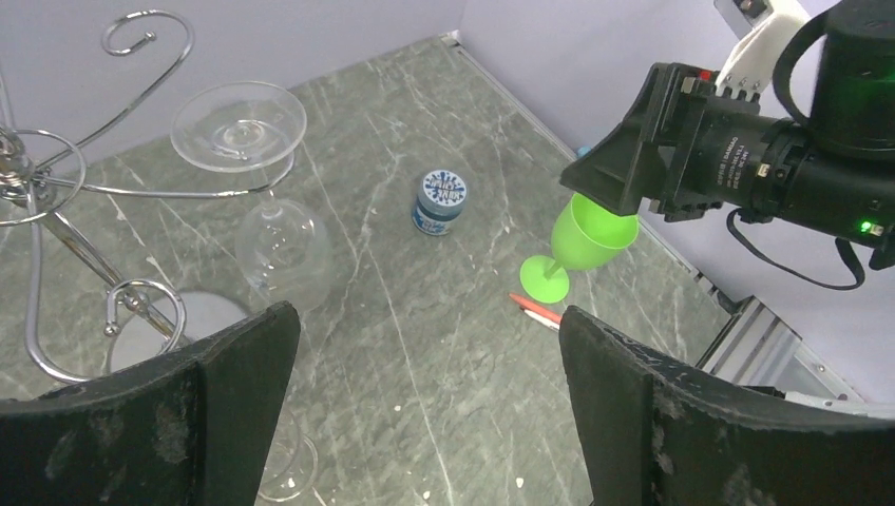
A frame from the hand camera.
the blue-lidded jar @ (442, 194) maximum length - 3.5 inches.
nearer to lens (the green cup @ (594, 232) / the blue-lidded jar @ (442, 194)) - The green cup.
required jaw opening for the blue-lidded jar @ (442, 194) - 2.4 inches.
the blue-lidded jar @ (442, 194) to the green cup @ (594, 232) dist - 7.8 inches.
